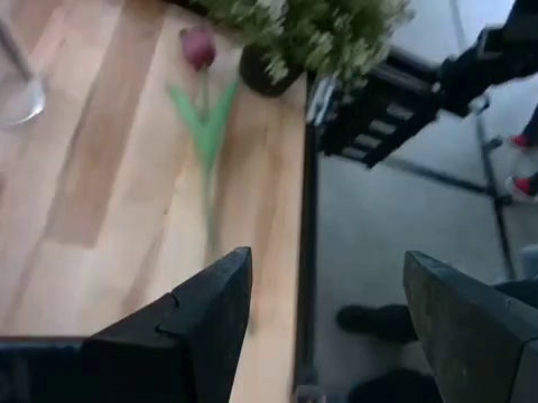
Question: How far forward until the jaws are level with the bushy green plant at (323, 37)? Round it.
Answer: About 23 cm.

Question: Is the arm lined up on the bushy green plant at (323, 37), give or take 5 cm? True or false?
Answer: False.

